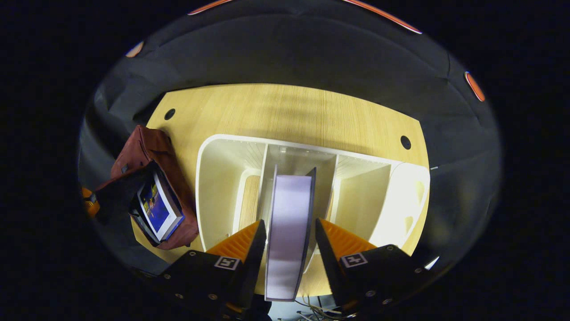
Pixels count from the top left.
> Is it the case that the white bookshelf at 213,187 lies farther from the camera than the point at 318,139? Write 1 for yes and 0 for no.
0
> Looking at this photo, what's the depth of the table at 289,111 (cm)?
Looks like 37.8 cm.
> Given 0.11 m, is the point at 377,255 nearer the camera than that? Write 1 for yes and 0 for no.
1
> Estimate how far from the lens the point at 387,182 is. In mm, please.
Roughly 157 mm.
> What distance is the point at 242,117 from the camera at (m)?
About 0.375 m from the camera.
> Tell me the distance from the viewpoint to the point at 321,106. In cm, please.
About 38.2 cm.
